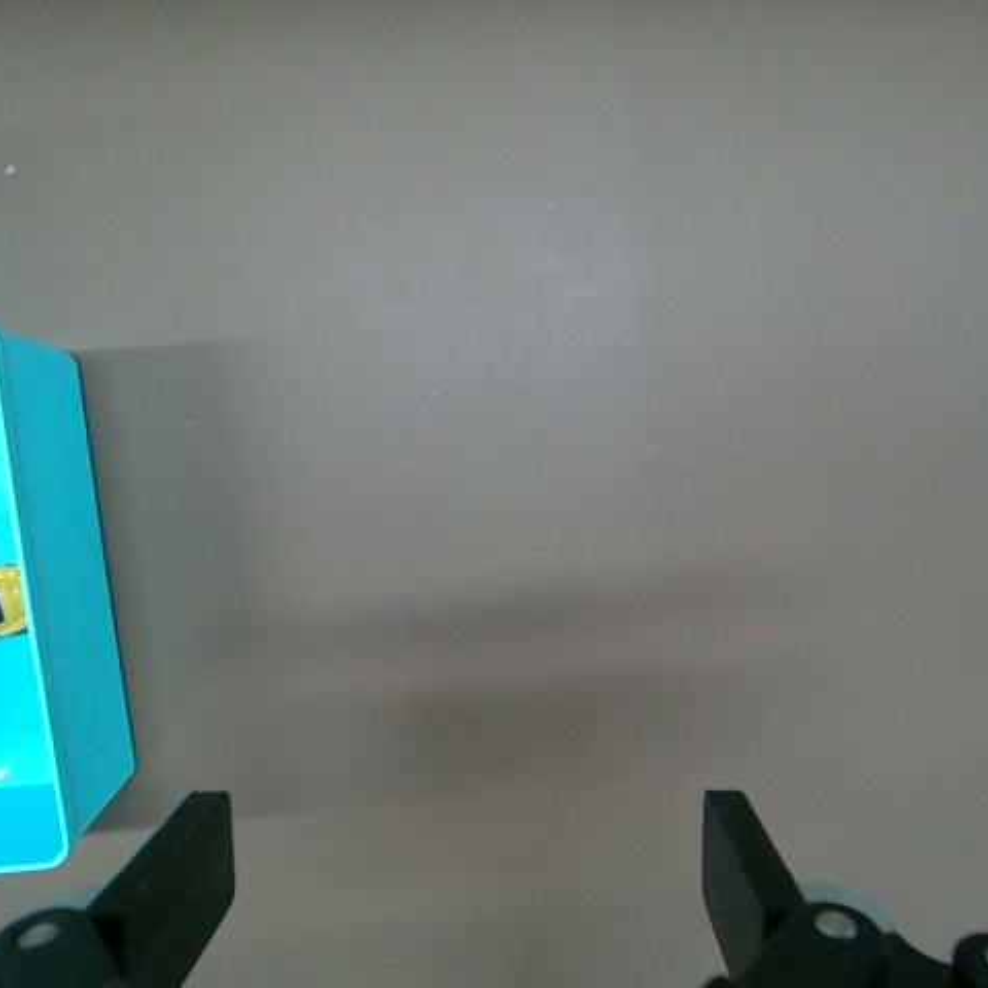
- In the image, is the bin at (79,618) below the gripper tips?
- no
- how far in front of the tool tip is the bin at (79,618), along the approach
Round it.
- 13 in
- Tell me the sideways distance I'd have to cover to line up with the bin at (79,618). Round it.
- 11 in to the left
